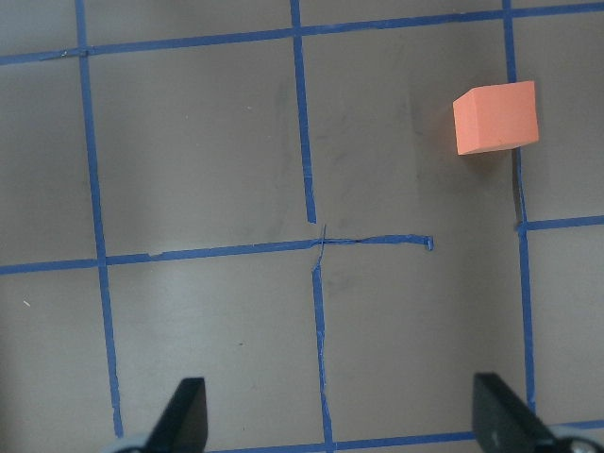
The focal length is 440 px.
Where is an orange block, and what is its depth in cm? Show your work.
Position in the image: (495, 117)
Edges: (454, 123), (536, 113)
Span in the image = √((536 − 454)² + (123 − 113)²) = 83 px
Actual span ≈ 8.2 cm
Depth = focal length × actual span ÷ span in the image = 440 × 8.2 ÷ 83 = 43.5 cm
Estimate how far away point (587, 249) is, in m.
0.498
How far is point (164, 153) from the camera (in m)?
0.497
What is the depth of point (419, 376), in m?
0.507
